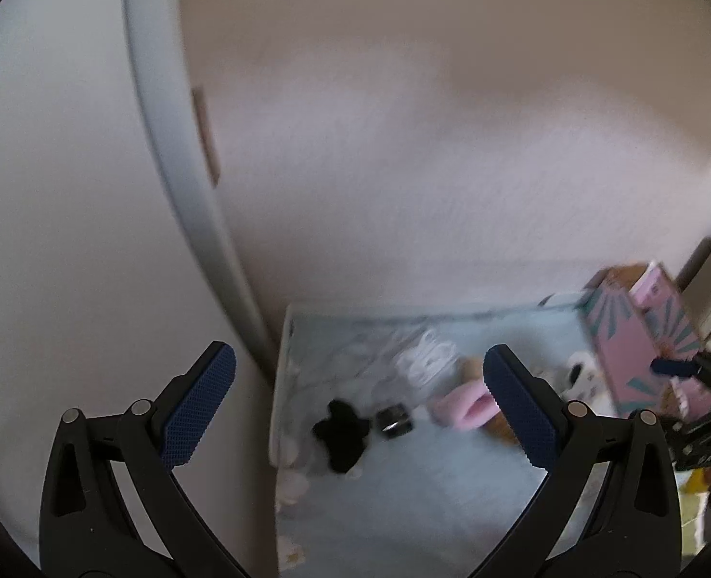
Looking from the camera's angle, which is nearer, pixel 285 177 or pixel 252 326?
pixel 285 177

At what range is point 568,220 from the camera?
0.264m

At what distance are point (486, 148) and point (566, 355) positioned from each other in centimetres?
33.3

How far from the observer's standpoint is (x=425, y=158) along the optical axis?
21.8cm

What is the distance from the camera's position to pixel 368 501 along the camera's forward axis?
25.4 cm

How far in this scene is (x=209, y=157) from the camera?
0.215 meters

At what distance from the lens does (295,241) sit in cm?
28.5

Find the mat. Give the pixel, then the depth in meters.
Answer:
(408, 495), 0.256 meters

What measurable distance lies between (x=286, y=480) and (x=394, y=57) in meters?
0.401

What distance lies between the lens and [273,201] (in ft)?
0.824

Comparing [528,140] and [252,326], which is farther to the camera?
[252,326]

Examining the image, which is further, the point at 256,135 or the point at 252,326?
the point at 252,326

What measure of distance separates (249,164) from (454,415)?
1.044ft

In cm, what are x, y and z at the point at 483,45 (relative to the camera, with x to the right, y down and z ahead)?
(9.4, -17.7, 14.7)

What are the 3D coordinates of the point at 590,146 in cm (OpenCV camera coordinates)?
(22.9, -13.4, 19.4)

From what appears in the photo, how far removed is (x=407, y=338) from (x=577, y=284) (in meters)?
0.274

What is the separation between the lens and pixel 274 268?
31.3 centimetres

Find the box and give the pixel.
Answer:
[635,337]

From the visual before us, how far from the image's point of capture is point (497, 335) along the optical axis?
385 millimetres
